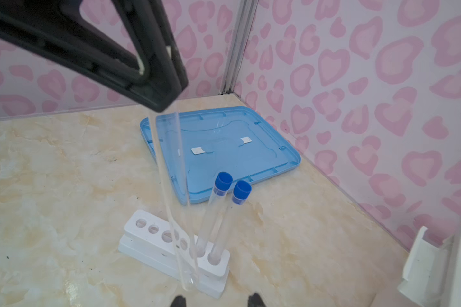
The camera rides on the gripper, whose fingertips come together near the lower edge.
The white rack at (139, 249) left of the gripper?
Yes

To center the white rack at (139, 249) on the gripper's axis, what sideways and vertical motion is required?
Left by 4.1 inches / down by 5.0 inches

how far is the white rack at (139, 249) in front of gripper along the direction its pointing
6.7 inches

